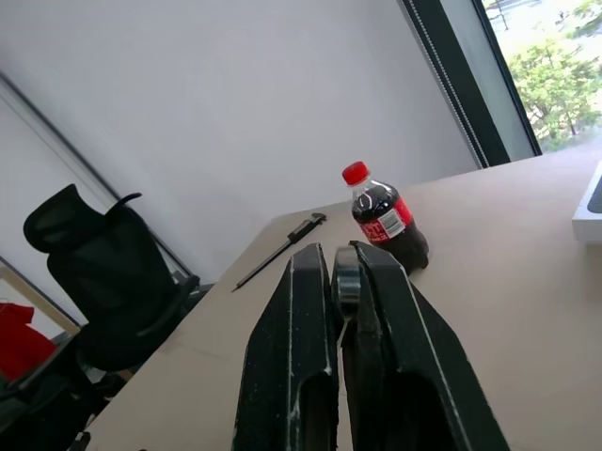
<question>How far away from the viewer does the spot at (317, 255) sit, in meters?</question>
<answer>0.086 m</answer>
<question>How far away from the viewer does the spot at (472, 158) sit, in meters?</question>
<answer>0.799 m</answer>
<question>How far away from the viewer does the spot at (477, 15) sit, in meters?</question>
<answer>0.744 m</answer>
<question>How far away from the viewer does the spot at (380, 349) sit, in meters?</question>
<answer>0.062 m</answer>
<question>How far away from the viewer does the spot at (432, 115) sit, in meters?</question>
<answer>0.789 m</answer>
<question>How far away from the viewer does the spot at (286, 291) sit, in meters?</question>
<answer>0.073 m</answer>
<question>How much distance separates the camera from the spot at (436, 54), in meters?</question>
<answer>0.694 m</answer>
